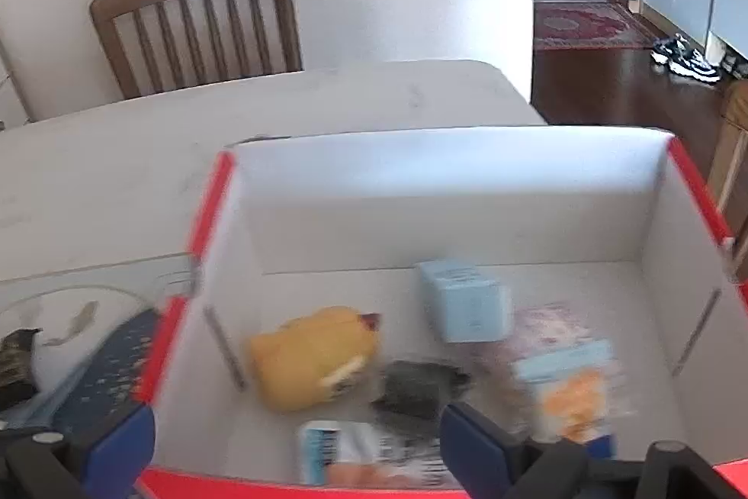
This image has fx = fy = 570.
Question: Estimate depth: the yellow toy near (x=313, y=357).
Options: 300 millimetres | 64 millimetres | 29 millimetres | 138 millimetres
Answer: 300 millimetres

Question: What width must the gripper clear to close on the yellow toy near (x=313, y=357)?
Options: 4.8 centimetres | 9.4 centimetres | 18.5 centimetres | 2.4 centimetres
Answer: 4.8 centimetres

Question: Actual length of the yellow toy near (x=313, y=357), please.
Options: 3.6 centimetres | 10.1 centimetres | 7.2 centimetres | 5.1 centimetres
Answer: 7.2 centimetres

